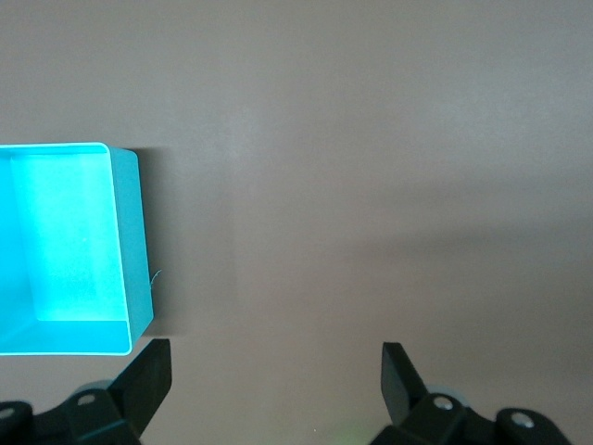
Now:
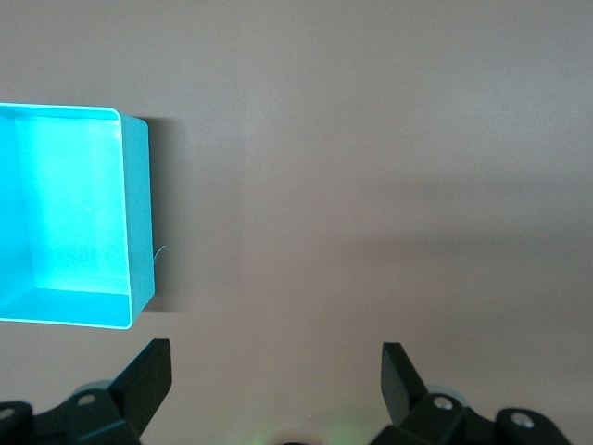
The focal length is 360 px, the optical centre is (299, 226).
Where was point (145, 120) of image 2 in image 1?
[134, 150]
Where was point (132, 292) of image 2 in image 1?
[130, 317]
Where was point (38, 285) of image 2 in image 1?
[39, 317]
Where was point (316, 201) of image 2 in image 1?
[303, 216]
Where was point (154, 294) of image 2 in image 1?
[152, 318]
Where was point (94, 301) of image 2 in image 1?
[95, 330]
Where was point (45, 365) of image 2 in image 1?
[50, 398]
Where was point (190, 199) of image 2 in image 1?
[182, 223]
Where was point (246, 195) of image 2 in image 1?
[235, 215]
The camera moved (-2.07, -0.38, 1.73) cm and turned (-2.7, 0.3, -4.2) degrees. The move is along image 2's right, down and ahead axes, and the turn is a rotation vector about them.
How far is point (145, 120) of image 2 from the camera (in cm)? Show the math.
Same point in image 1: (134, 150)
Lens distortion: small
Corrected for the turn = (134, 150) rotated by (2.7, -0.3, 4.2) degrees = (136, 120)
Parallax in x = 136 - 145 = -9 px, too small to triangulate
Depth: about 57.0 cm
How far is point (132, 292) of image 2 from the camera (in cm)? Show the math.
Same point in image 1: (130, 317)
Lens distortion: small
Corrected for the turn = (130, 317) rotated by (2.7, -0.3, 4.2) degrees = (124, 287)
Parallax in x = 124 - 132 = -8 px, too small to triangulate
Depth: about 54.7 cm
